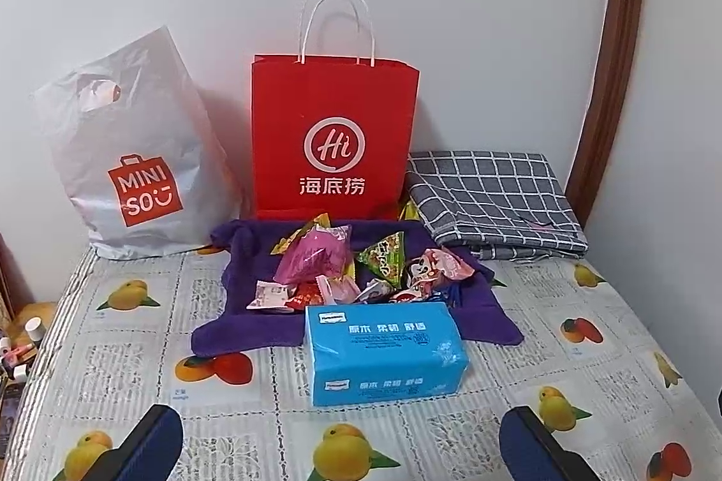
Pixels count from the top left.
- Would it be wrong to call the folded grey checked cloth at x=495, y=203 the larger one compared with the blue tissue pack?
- No.
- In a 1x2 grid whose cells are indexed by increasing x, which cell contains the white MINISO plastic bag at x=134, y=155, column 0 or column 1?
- Column 0.
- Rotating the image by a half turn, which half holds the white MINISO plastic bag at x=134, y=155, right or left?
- Right.
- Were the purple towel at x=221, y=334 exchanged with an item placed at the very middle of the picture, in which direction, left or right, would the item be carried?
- Left.
